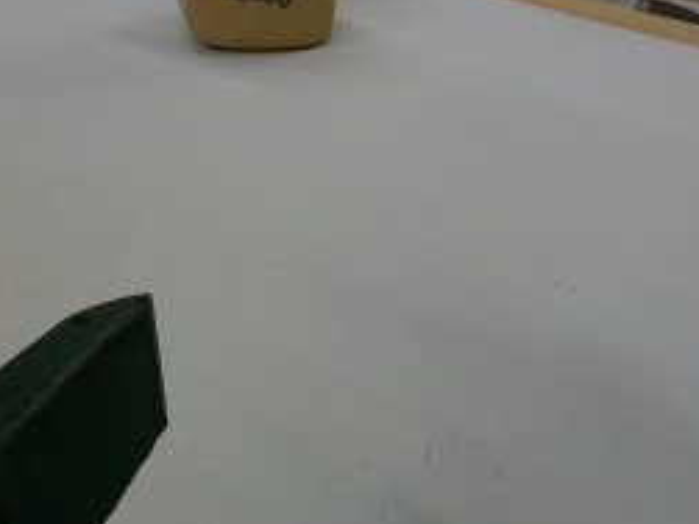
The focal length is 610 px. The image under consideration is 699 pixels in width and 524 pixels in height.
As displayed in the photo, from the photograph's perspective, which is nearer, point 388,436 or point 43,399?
point 43,399

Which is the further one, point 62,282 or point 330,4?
point 330,4

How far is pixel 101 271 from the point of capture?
7.86 inches

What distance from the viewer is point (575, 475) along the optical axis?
0.149 metres

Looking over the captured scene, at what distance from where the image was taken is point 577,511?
14.2 cm

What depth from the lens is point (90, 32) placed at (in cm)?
33.2

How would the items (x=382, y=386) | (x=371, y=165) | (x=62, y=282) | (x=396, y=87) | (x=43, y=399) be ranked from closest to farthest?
(x=43, y=399) → (x=382, y=386) → (x=62, y=282) → (x=371, y=165) → (x=396, y=87)

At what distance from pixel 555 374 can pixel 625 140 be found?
0.467 feet

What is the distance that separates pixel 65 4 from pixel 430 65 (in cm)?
21.4

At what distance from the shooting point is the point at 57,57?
30.9 centimetres

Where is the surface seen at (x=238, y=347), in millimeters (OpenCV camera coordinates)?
(-32, 25, 178)

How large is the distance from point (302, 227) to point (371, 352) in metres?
0.061

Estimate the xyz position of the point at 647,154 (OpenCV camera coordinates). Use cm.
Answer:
(13.1, -4.7, 25.8)

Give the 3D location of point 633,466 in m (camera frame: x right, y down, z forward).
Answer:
(0.074, 0.053, 0.150)

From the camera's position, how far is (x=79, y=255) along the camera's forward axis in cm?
20.5

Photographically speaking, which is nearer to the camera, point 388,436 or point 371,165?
point 388,436

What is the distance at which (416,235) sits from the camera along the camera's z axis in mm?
215

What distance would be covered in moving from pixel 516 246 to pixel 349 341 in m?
0.073

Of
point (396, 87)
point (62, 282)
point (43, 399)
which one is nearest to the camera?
point (43, 399)

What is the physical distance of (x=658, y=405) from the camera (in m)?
0.164

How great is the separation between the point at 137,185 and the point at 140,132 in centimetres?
3.8

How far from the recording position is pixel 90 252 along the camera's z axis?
0.679ft

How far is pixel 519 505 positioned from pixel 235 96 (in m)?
0.217
